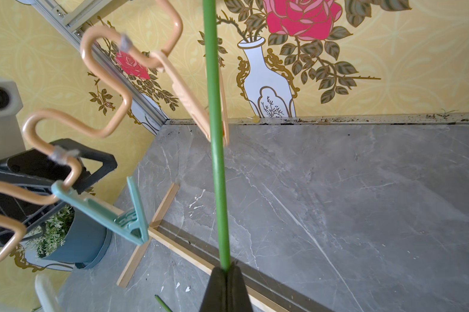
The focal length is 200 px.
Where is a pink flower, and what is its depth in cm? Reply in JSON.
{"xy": [302, 10], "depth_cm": 36.1}
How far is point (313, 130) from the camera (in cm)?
48.9
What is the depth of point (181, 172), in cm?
63.6
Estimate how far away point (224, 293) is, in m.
0.077
